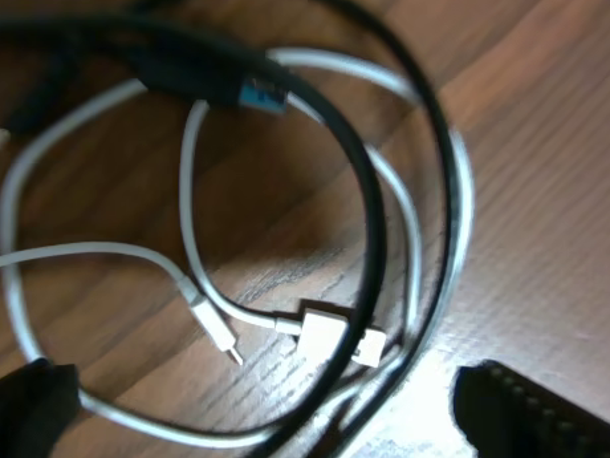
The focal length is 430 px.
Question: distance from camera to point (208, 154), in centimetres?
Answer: 12.6 cm

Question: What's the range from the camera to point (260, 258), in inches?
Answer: 5.3 in

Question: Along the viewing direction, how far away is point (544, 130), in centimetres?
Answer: 14.2 cm

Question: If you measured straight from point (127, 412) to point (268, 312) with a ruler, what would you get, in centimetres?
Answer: 5.6 cm

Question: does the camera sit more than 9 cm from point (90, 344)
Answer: Yes

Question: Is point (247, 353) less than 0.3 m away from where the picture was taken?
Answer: Yes

